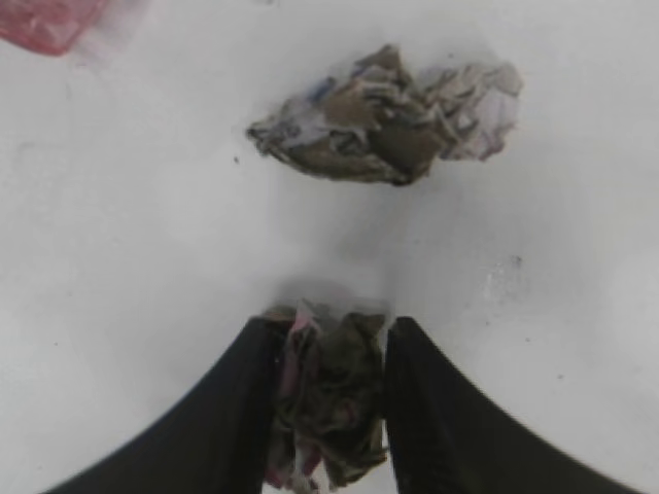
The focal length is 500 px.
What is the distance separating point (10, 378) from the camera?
0.134 meters

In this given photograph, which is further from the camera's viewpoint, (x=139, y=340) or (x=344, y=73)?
(x=139, y=340)

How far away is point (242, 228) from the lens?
0.119 meters

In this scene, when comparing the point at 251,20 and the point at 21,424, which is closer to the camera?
the point at 251,20

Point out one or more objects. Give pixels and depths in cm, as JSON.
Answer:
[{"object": "crumpled paper scrap", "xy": [324, 395], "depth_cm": 11.0}]

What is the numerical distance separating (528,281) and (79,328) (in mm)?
112

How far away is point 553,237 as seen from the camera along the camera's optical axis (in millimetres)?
119

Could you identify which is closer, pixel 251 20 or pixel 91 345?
pixel 251 20

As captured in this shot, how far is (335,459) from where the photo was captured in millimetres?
108

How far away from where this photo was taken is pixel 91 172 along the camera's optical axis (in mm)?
115

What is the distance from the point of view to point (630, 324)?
12.7cm

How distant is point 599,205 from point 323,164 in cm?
6.5

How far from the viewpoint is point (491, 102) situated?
0.329ft

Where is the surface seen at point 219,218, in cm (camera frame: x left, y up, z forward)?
(2.6, 0.2, 11.9)

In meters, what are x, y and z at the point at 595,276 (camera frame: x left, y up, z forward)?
(-0.063, -0.012, 0.122)

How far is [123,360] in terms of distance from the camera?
131 mm

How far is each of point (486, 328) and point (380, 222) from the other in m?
0.039
